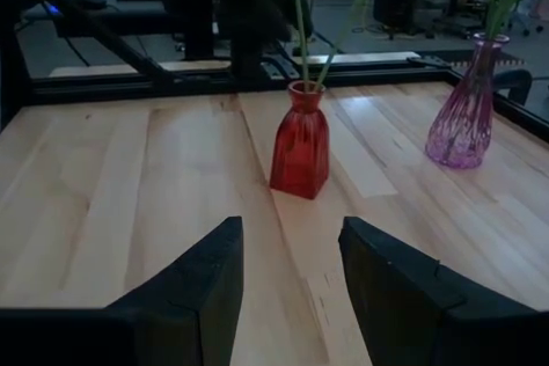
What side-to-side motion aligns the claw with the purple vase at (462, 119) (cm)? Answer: right: 21.6
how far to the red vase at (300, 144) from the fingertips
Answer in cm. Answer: 26.8
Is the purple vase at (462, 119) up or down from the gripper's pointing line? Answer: down
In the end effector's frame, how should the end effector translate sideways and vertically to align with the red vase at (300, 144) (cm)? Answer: right: 2.8 and down: 5.3
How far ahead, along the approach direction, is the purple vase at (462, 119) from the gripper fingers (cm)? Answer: 31.8
